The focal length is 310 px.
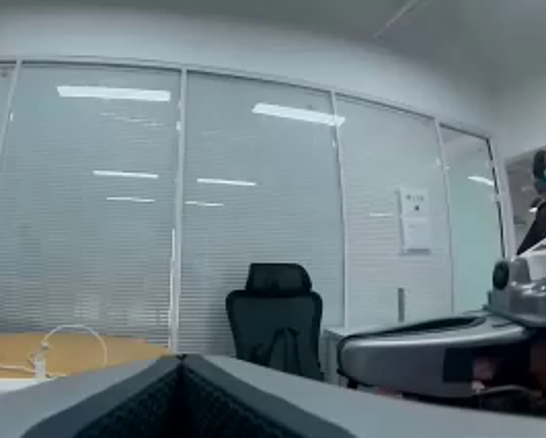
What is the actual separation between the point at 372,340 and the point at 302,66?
2317mm

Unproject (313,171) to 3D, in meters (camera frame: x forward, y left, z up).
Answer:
(2.064, -0.266, 0.306)

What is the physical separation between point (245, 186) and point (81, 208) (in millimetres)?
967

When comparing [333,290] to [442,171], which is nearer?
[333,290]

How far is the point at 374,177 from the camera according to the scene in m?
2.271

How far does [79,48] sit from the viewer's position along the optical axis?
1538 millimetres

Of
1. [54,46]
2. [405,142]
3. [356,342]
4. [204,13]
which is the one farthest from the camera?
[405,142]

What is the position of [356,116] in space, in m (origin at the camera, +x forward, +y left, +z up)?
(2.298, -0.636, 0.747)

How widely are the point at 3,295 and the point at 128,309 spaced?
71.1 centimetres

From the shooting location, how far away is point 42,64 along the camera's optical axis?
142.9 centimetres

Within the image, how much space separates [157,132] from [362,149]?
4.727 feet

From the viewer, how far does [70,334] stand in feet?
4.317

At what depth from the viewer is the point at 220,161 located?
1.813 m

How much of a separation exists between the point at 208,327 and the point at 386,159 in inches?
68.38

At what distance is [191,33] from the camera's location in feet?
6.115

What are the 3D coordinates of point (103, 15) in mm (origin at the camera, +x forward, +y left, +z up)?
(1627, 1062, 1403)

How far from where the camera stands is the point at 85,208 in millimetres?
1459

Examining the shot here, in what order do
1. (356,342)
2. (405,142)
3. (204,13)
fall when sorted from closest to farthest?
(356,342)
(204,13)
(405,142)

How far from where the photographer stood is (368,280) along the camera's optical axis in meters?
2.130

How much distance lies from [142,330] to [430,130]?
8.821 feet

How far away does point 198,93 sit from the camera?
1.816 m

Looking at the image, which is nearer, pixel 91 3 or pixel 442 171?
pixel 91 3

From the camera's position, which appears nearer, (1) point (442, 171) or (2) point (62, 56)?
(2) point (62, 56)
